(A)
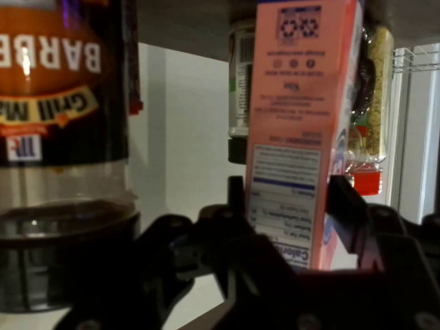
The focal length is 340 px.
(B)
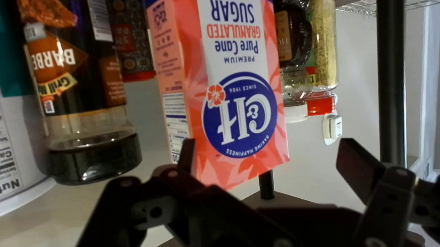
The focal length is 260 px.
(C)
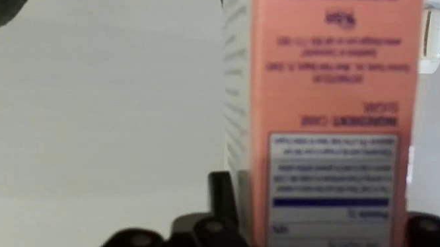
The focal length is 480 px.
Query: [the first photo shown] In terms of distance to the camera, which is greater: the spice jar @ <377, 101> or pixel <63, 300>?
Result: The spice jar @ <377, 101>.
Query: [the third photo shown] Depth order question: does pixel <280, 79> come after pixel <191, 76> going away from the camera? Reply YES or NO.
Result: NO.
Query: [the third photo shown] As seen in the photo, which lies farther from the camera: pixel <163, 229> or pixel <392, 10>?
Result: Pixel <163, 229>.
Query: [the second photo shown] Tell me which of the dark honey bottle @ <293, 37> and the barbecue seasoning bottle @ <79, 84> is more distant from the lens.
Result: The dark honey bottle.
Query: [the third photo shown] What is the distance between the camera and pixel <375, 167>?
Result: 13.3 centimeters.
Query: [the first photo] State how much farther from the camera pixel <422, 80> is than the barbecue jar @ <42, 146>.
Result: 203.4 centimeters.
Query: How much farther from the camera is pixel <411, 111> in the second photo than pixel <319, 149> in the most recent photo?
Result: 193.1 centimeters.
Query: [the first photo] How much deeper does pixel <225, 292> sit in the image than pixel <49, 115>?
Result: 2.3 centimeters.
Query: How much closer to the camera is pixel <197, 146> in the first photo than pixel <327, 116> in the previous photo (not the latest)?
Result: 40.9 centimeters.
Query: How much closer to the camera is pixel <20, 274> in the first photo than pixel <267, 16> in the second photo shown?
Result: 11.6 centimeters.
